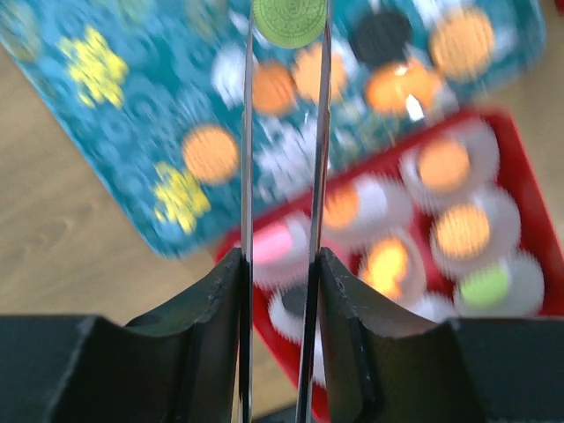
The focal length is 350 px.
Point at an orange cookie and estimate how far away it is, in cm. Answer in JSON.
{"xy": [210, 150], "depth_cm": 29.5}
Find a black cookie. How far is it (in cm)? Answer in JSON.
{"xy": [382, 33], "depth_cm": 26.3}
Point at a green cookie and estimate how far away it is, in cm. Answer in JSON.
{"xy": [291, 24], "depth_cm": 18.1}
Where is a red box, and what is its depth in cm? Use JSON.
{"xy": [539, 240], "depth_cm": 28.3}
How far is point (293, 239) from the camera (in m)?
0.32
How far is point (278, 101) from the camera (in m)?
0.28
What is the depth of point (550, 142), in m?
0.30
